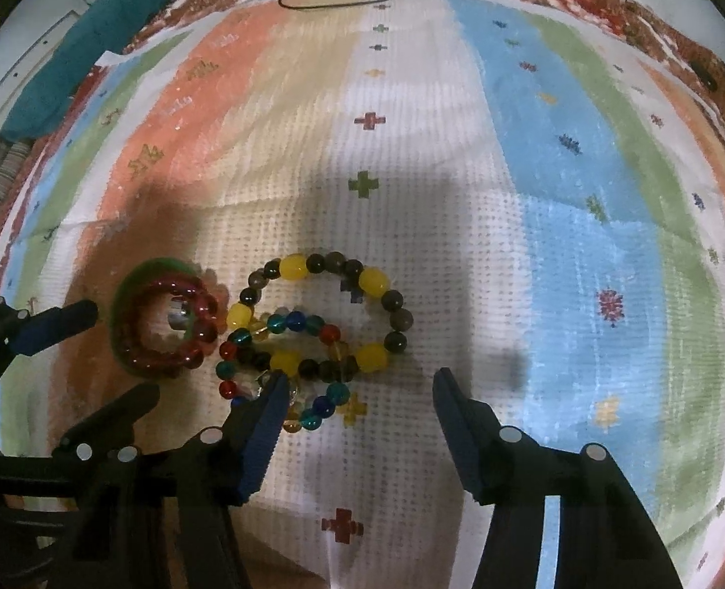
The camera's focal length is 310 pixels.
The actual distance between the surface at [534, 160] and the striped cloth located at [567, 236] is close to 0.056 m.
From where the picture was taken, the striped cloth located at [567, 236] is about 0.139 m away.
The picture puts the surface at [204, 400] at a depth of 0.133 m.
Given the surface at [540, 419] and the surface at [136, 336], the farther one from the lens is the surface at [136, 336].
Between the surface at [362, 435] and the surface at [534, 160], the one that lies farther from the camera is the surface at [534, 160].
